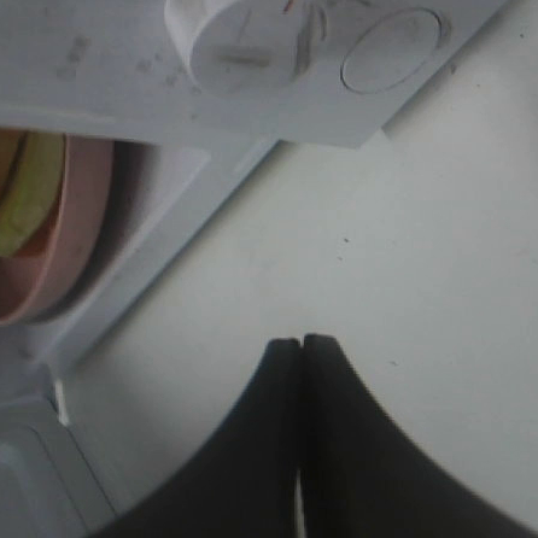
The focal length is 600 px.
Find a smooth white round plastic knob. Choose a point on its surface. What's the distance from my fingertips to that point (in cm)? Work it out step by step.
Where the fingertips would meet: at (298, 381), depth: about 12.0 cm
Smooth white round plastic knob: at (245, 18), depth: about 13.7 cm
Ahead = object depth - fingertip depth = 13.7 - 12.0 = 1.7 cm
Right of the fingertips: about -1.2 cm
Down from the fingertips: about -7.8 cm
Total distance = sqrt(ahead^2 + right^2 + down^2) = sqrt(1.7^2 + (-1.2)^2 + (-7.8)^2) = 8.1 cm
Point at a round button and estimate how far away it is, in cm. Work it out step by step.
Pixel: (390, 52)
Opposite edges: (349, 87), (434, 14)
Size in pixels = sqrt((434 - 349)^2 + (87 - 14)^2) = 112 px
Physical size: about 3.5 cm
Depth = focal length * physical size / size in pixels = 600 * 3.5 / 112 = 18.8 cm
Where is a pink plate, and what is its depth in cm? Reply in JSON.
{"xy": [6, 291], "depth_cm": 37.3}
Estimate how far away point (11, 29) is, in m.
0.133
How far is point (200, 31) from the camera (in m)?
0.136
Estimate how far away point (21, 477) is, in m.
0.421
